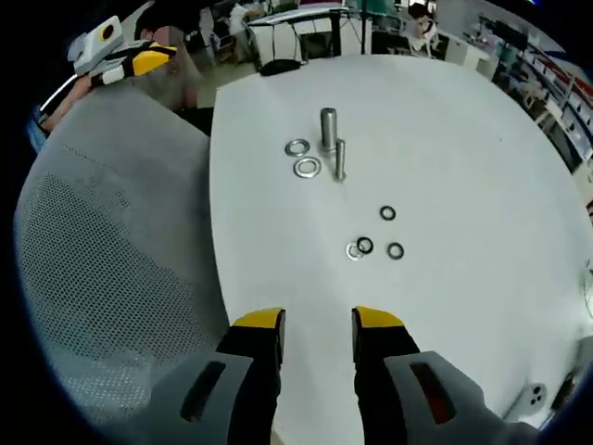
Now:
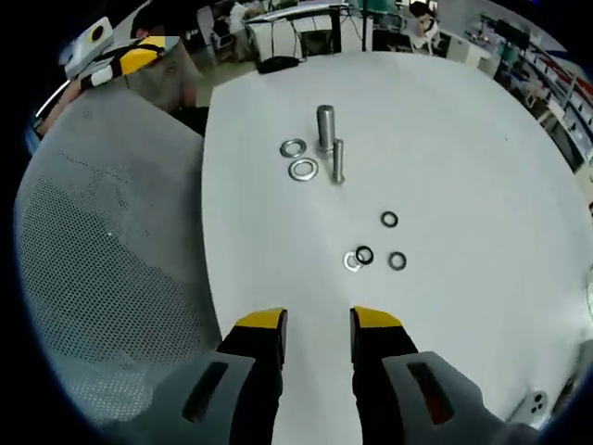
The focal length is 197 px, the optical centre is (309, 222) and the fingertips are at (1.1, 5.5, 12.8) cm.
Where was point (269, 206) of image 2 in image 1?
[274, 202]
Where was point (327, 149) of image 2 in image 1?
[330, 149]
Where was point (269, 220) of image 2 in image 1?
[274, 215]
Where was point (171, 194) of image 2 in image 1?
[177, 193]
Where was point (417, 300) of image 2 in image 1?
[414, 289]
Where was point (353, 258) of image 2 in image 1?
[354, 248]
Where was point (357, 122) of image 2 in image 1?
[358, 124]
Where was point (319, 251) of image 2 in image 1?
[322, 243]
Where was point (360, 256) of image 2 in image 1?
[361, 246]
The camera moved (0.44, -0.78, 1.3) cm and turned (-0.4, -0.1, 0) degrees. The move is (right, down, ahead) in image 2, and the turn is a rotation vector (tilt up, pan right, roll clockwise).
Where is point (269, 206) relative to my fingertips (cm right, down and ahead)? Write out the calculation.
Match in image 1: (274, 202)
Lens distortion: small
Without the rotation = (274, 202) rotated by (0.4, 0.1, 0) degrees = (274, 201)
Disparity in x = 274 - 269 = 5 px, too small to triangulate
Depth ≈ 21.2 cm
Right of the camera = (x - centre x) · depth / focal length = (269 - 309) · 21.2 / 197 = -4.3 cm
Down from the camera = (y - centre y) · depth / focal length = (206 - 222) · 21.2 / 197 = -1.7 cm
From the fingertips = (right, down, depth) - fingertips = (-4.3, -1.7, 21.2) - (1.1, 5.5, 12.8) = (-5.4, -7.2, 8.4) cm
Between the fingers? no
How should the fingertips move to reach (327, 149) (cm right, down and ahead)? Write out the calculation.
Match in image 1: (330, 149)
Lens distortion: small
Without the rotation = (330, 149) rotated by (0.4, 0.1, 0) degrees = (330, 147)
Disparity in x = 330 - 327 = 3 px, too small to triangulate
Depth ≈ 22.4 cm
Right of the camera ≈ 2.2 cm
Down from the camera ≈ -8.8 cm
From the fingertips = (right, down, depth) - fingertips = (2.2, -8.8, 22.4) - (1.1, 5.5, 12.8) = (1.1, -14.3, 9.6) cm
Between the fingers? no
